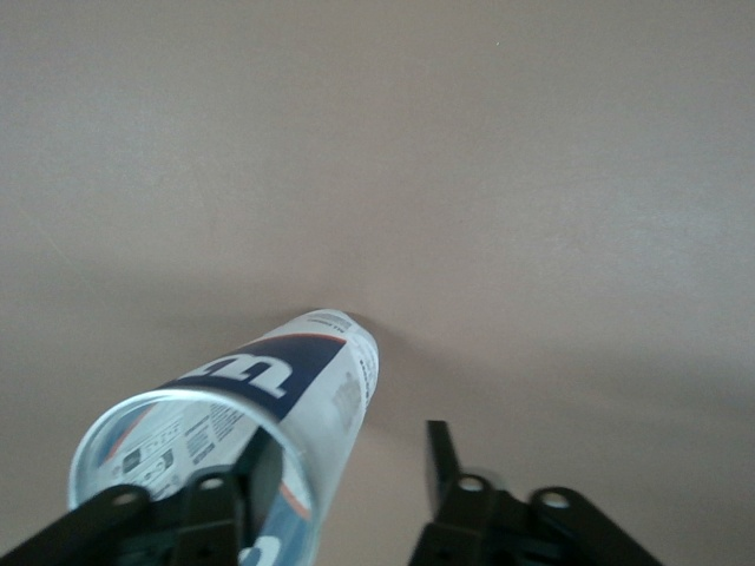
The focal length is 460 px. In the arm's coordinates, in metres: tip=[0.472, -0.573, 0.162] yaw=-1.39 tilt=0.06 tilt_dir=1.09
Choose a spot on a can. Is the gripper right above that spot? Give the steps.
Can: pixel (302, 380)
Going straight down, the gripper lands at: (357, 442)
Offset right in the image ~ -0.018 m
Offset up in the image ~ 0.028 m
Image right, in the arm's axes = (cos(yaw), sin(yaw)) = (cos(-1.39), sin(-1.39)) = (0.180, -0.984)
Image up, in the arm's axes = (-sin(yaw), cos(yaw)) = (0.984, 0.180)
Move = offset right * image right + offset up * image up = -0.018 * (0.180, -0.984) + 0.028 * (0.984, 0.180) = (0.024, 0.023) m
New position = tip + move = (0.472, -0.573) + (0.024, 0.023) = (0.496, -0.550) m
Length of the move = sqrt(0.024**2 + 0.023**2) = 0.033 m
Lined up (within 0.02 m)? 0.033 >= 0.02, so no
